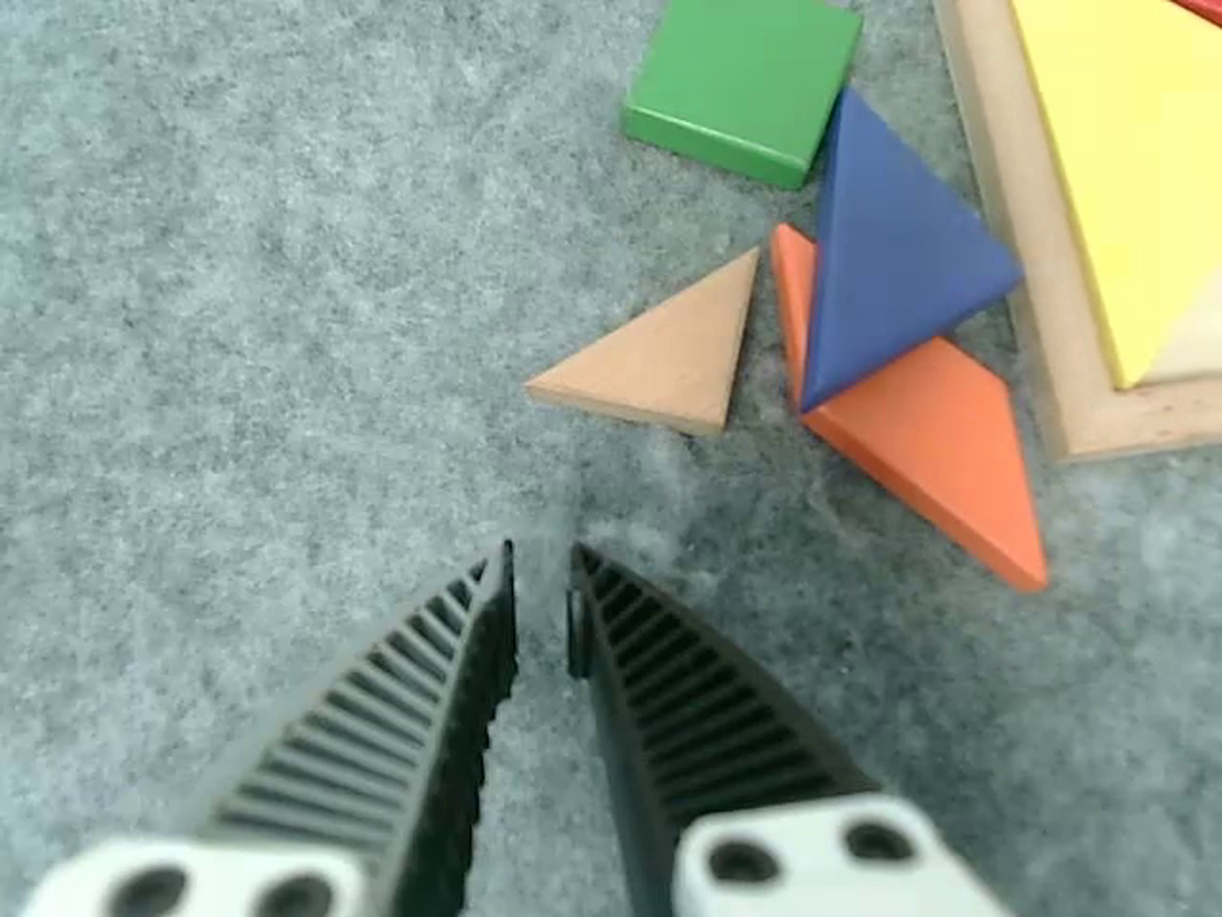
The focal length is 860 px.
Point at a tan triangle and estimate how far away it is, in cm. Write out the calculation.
Pixel: (659, 352)
Edge pixels: (640, 313), (709, 432)
Span in pixels = sqrt((709 - 640)**2 + (432 - 313)**2) = 138 px
Actual span ~ 2.4 cm
Distance from the camera = focal length * actual span / span in pixels = 860 * 2.4 / 138 = 15.0 cm
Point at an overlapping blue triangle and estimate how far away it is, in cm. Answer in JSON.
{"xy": [888, 251], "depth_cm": 14.4}
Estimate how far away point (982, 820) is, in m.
0.138
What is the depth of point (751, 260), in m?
0.155
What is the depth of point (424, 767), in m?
0.086
